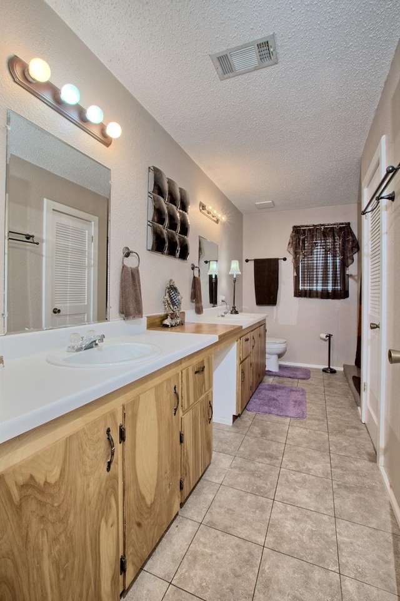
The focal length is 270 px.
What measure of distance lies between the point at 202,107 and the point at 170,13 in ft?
2.11

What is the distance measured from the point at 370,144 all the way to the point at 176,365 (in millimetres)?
2234

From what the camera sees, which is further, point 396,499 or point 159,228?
point 159,228

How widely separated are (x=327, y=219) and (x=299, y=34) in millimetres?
2895

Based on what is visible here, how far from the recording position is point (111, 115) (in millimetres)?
1594

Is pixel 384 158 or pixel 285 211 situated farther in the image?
pixel 285 211

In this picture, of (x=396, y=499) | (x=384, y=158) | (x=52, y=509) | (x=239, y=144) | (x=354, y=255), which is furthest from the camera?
(x=354, y=255)

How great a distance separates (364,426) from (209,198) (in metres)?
2.62

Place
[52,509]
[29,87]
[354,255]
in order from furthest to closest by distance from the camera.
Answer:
[354,255]
[29,87]
[52,509]

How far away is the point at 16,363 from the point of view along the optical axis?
3.22ft

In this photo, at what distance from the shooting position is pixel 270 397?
286 centimetres

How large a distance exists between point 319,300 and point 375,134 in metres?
2.41

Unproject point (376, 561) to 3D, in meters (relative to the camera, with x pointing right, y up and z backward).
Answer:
(0.72, -1.06, -1.10)

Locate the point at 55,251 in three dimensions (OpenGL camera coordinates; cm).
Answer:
(-67, 22, -126)

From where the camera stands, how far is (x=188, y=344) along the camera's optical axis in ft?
4.27

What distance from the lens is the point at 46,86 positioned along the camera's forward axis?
46.6 inches

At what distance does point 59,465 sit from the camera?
678 millimetres

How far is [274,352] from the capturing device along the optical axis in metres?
3.63

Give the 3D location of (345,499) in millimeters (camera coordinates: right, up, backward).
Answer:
(777, -1061, -1446)

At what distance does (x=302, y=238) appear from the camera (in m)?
3.99

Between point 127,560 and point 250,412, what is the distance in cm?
175

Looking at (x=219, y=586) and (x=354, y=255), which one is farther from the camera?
(x=354, y=255)

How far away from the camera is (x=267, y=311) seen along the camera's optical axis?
168 inches
